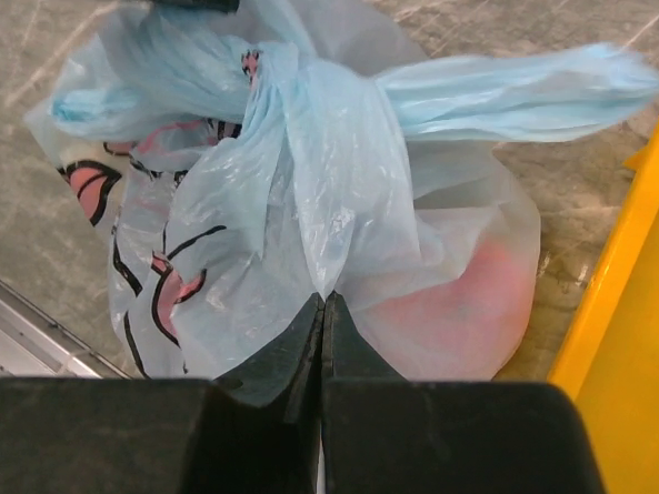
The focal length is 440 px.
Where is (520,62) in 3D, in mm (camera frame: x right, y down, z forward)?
(64, -62, 144)

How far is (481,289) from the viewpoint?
211mm

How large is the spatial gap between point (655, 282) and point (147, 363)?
273mm

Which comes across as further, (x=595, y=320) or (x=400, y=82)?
(x=595, y=320)

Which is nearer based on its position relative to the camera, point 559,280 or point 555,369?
point 555,369

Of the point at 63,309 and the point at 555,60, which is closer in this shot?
the point at 555,60

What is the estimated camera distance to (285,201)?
0.151 m

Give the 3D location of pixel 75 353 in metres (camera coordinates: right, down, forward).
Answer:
(-0.184, 0.077, 0.318)

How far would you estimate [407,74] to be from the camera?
15.3cm

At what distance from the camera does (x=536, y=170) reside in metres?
0.260

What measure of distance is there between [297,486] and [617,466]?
0.242 meters

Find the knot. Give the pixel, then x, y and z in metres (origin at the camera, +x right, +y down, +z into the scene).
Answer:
(272,78), at (-0.020, -0.059, 0.153)

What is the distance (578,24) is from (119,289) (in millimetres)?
306

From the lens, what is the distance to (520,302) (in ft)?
0.728

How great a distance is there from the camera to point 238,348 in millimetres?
164

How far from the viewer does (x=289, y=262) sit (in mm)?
154

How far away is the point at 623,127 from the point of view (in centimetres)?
25.1

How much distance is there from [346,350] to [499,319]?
0.149 meters
